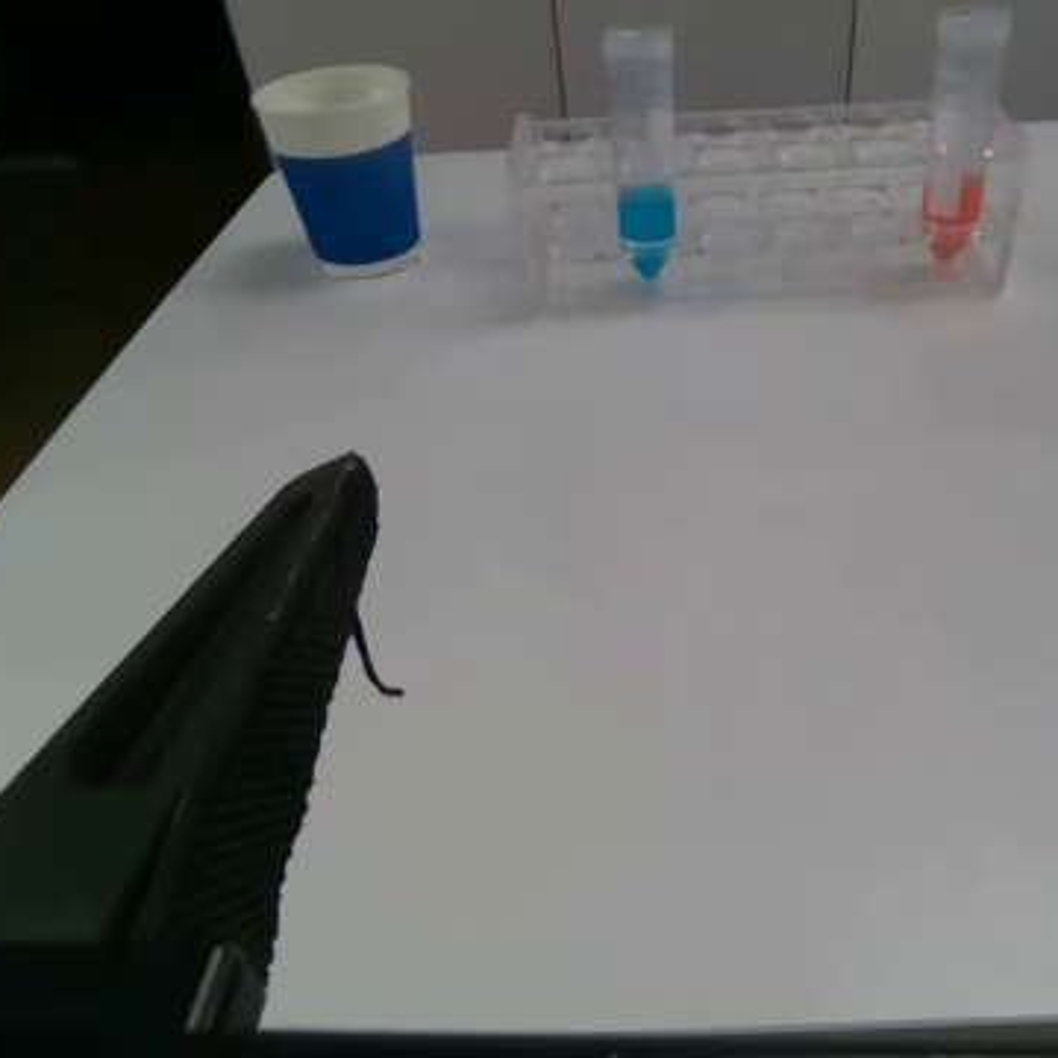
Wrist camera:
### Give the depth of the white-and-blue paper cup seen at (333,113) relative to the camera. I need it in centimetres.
45.1 cm

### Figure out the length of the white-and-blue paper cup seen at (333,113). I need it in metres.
0.105 m

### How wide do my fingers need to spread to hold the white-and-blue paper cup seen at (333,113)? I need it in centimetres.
6.3 cm

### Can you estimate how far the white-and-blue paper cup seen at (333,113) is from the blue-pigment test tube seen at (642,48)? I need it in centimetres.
15.3 cm

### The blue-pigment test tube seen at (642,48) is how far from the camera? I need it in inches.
16.3 in

